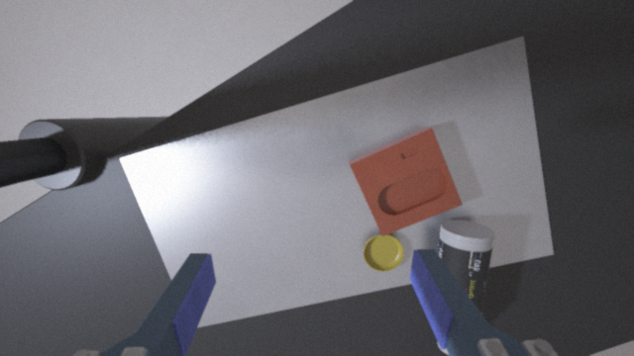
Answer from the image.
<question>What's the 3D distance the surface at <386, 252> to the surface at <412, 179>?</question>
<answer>10.3 cm</answer>
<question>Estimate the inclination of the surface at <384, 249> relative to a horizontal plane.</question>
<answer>0°</answer>
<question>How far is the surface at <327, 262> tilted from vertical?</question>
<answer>90°</answer>
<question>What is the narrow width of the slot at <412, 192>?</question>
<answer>3.7 cm</answer>
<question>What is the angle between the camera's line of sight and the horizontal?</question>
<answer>77°</answer>
